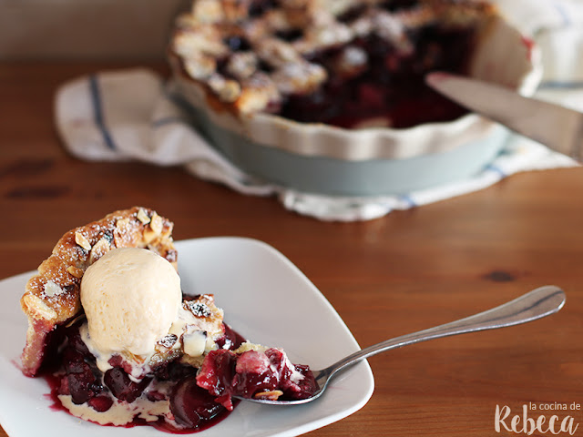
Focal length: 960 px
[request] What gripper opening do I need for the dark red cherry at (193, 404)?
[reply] About 2.2 centimetres
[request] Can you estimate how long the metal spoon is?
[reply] About 17.0 centimetres
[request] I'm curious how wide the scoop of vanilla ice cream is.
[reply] About 5.1 centimetres
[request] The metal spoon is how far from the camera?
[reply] About 47.4 centimetres
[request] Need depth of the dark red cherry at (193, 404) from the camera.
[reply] About 44.0 centimetres
